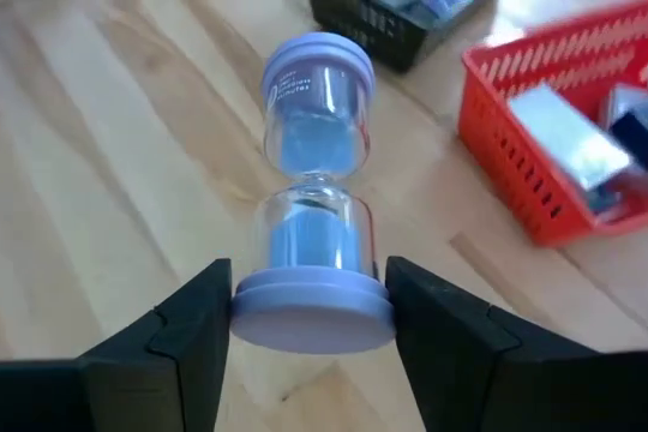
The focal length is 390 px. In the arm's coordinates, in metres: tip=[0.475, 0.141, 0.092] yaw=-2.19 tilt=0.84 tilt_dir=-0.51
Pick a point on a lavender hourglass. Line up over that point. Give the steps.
Lavender hourglass: pixel (311, 197)
Where the gripper would land: (317, 279)
Offset right in the image: about -0.001 m
Offset up in the image: about 0.017 m
Image right, in the arm's axes = (cos(yaw), sin(yaw)) = (cos(-2.19), sin(-2.19)) = (-0.580, -0.814)
Image up, in the arm's axes = (-sin(yaw), cos(yaw)) = (0.814, -0.580)
Move = offset right * image right + offset up * image up = -0.001 * (-0.580, -0.814) + 0.017 * (0.814, -0.580) = (0.014, -0.009) m
Goal = tip + move = (0.475, 0.141) + (0.014, -0.009) = (0.489, 0.132) m
Distance to move = sqrt(0.014^2 + (-0.009)^2) = 0.017 m
Lined up before moving (within 0.02 m)? 0.017 < 0.02, so yes
